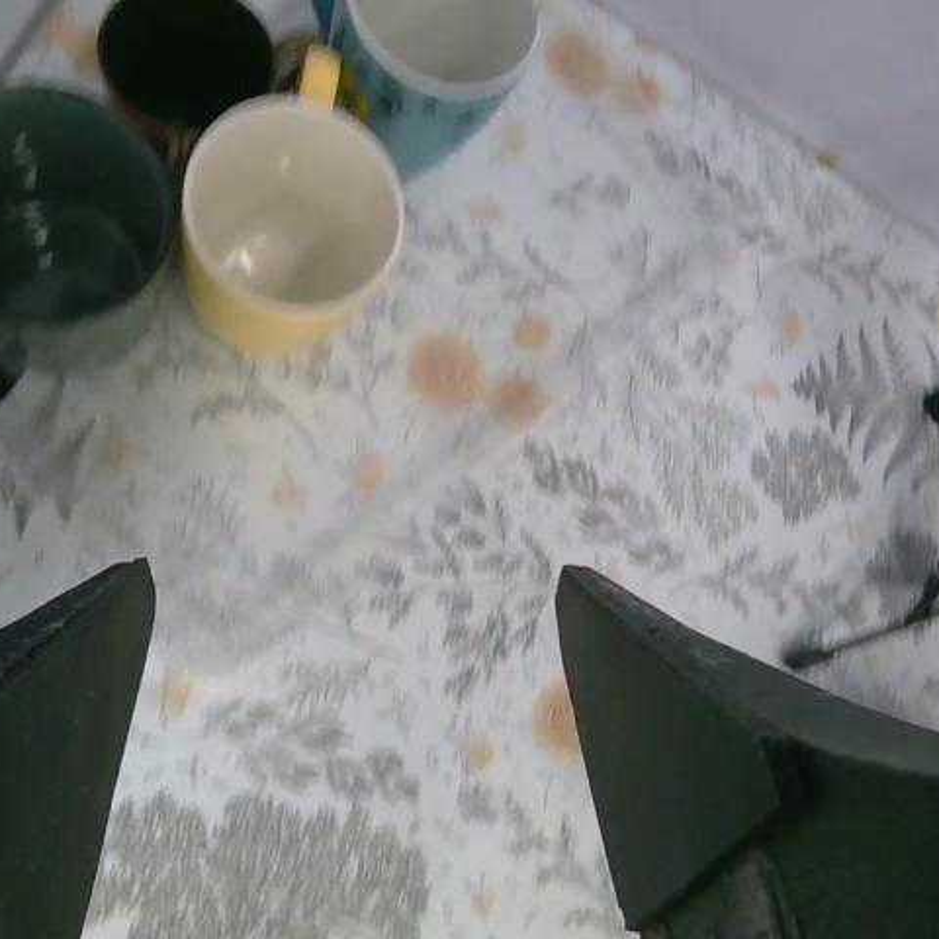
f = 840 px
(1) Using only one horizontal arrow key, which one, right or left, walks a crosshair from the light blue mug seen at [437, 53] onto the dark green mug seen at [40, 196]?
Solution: left
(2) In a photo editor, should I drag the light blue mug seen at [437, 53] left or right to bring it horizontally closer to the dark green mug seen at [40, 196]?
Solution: left
